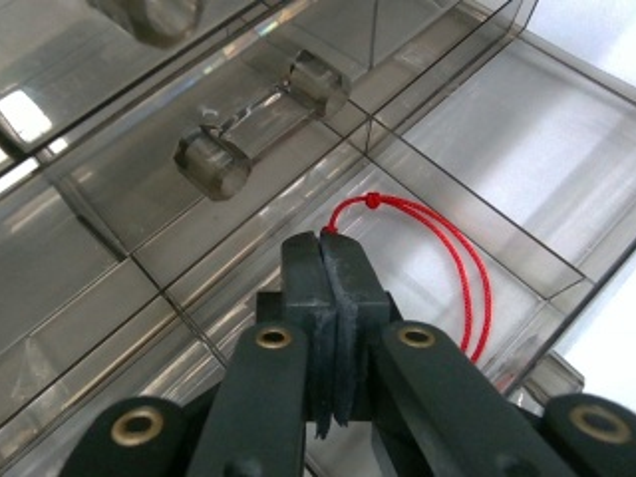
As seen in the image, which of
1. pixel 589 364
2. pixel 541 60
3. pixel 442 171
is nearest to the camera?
pixel 589 364

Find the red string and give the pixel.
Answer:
(460, 265)

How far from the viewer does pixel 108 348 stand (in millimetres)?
114

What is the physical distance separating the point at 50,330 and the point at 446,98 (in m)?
0.144

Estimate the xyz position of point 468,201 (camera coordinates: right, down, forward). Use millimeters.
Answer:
(45, -11, 133)

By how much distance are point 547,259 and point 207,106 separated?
3.98 inches

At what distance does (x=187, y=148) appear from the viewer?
75 mm

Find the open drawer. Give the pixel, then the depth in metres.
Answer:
(577,169), 0.138 metres

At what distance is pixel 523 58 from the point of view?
159 mm

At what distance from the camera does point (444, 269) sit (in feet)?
0.406

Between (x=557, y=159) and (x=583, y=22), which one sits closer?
(x=557, y=159)

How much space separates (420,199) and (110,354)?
100mm

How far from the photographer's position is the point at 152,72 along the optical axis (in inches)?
2.45

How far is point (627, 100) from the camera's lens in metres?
0.150

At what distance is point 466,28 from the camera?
16.3 centimetres

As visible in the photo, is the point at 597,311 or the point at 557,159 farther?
the point at 557,159

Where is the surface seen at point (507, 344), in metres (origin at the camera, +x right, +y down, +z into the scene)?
(0.048, 0.027, 0.114)

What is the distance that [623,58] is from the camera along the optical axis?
0.523 feet

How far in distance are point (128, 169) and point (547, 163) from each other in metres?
0.124
